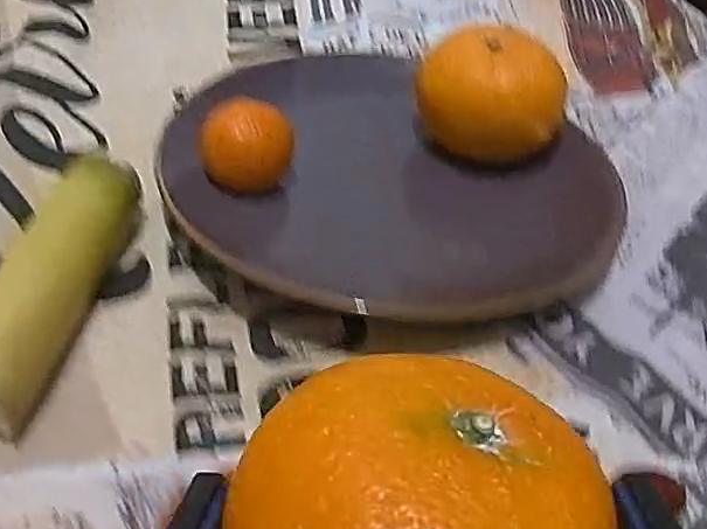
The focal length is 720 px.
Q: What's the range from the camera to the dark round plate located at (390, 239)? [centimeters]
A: 27.6
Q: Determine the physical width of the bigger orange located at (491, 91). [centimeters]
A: 6.6
